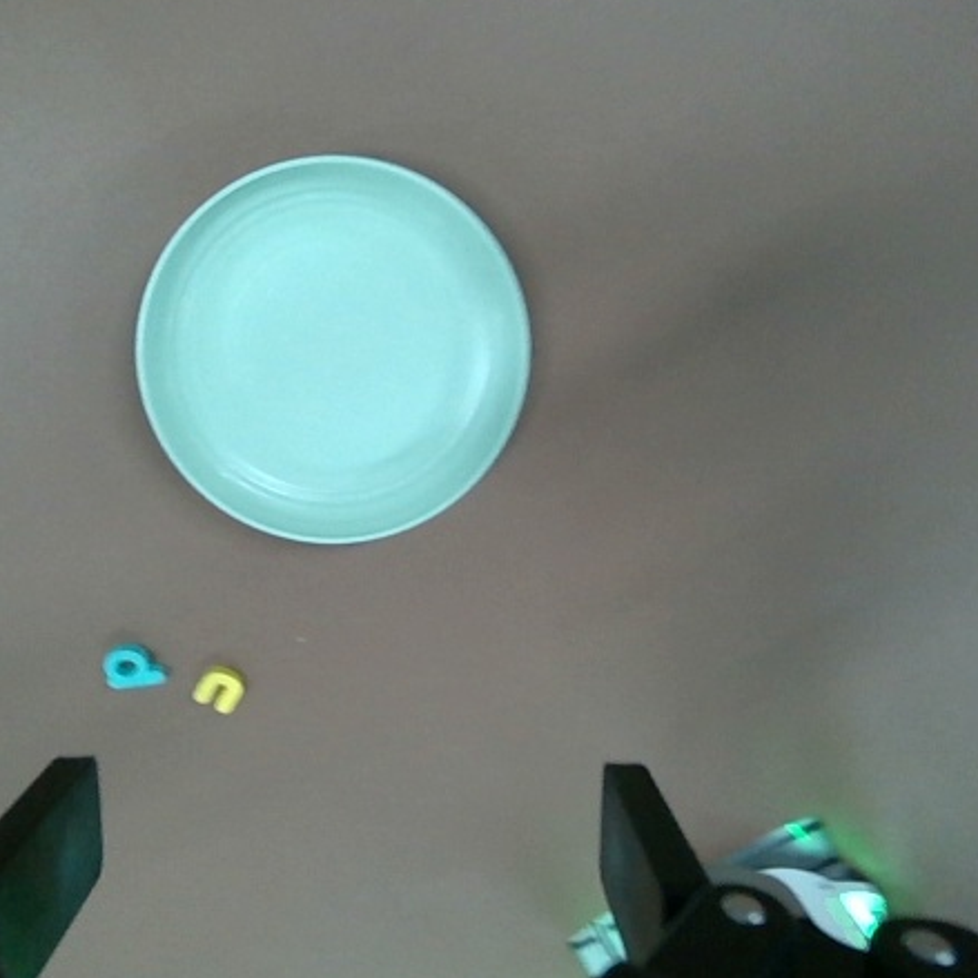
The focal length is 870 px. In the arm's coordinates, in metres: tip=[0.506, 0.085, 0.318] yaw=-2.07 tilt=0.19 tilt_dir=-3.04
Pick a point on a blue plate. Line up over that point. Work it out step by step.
Blue plate: pixel (333, 321)
Going straight down, the gripper lands at: (326, 423)
Offset right in the image ≈ 0.005 m
Offset up in the image ≈ 0.055 m
Image right, in the arm's axes = (cos(yaw), sin(yaw)) = (cos(-2.07), sin(-2.07)) = (-0.479, -0.878)
Image up, in the arm's axes = (-sin(yaw), cos(yaw)) = (0.878, -0.479)
Move = offset right · image right + offset up · image up = 0.005 · (-0.479, -0.878) + 0.055 · (0.878, -0.479) = (0.046, -0.031) m
Goal = tip + move = (0.506, 0.085) + (0.046, -0.031) = (0.552, 0.054) m
Length of the move = √(0.046² + (-0.031)²) = 0.055 m
Lined up before moving (within 0.02 m)? 0.055 ≥ 0.02, so no
